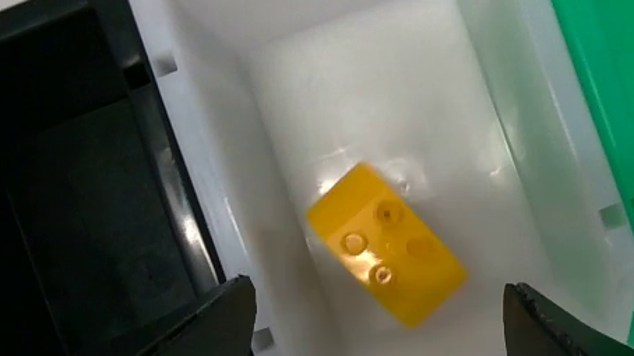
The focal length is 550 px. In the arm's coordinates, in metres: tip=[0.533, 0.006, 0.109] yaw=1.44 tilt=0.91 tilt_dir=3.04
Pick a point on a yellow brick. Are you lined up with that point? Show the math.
Yellow brick: pixel (365, 222)
Where the gripper would land if lowered straight down: (391, 274)
Error right in the picture ≈ -0.011 m
Error up in the picture ≈ 0.021 m
Picture right, in the arm's axes = (cos(yaw), sin(yaw)) = (cos(1.44), sin(1.44)) = (0.130, 0.991)
Picture up, in the arm's axes = (-sin(yaw), cos(yaw)) = (-0.991, 0.130)
Move = error right × picture right + error up × picture up = -0.011 × (0.130, 0.991) + 0.021 × (-0.991, 0.130) = (-0.022, -0.008) m
Goal = tip + move = (0.533, 0.006) + (-0.022, -0.008) = (0.511, -0.002) m
Length of the move = √((-0.022)² + (-0.008)²) = 0.023 m
Lined up (within 0.02 m)? 0.023 ≥ 0.02, so no
